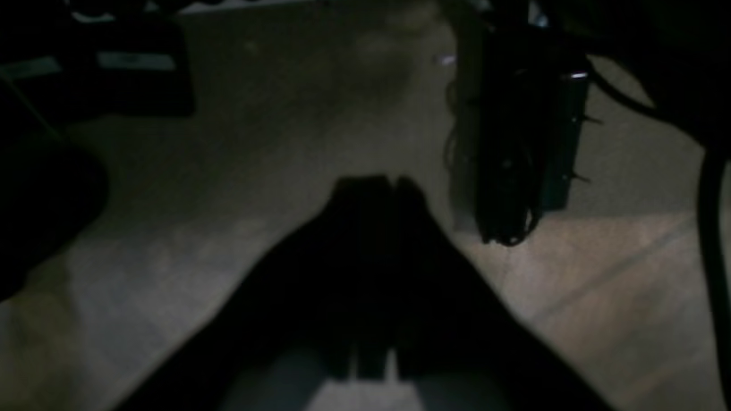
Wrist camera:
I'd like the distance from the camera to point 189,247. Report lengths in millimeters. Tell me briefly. Point 189,247 appears at a camera distance of 787 mm.
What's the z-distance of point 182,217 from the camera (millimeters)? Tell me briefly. The distance between the lens and point 182,217 is 754 mm.
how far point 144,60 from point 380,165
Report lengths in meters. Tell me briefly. distance from point 144,60 to point 380,165 is roughly 0.324 m
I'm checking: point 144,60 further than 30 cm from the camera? Yes.
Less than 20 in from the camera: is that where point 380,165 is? No.
